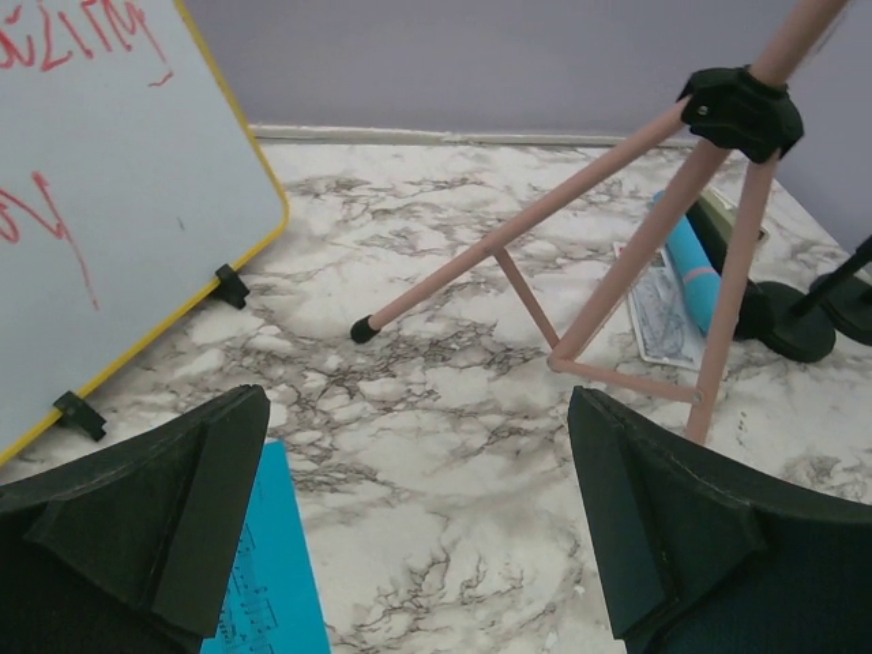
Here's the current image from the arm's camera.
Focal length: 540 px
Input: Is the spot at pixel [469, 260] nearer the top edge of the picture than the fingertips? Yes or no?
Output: yes
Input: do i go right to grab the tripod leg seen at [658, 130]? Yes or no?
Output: yes
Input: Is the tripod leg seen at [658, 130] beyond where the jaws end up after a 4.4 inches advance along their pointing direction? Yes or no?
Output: yes
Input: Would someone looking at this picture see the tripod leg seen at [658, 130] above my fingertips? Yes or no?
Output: yes
